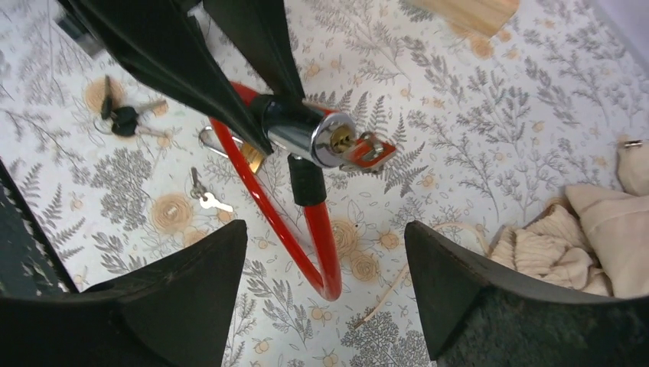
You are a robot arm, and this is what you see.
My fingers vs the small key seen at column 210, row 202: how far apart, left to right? About 12.0 cm left.
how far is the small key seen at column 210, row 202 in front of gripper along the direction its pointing Estimated 12.5 cm.
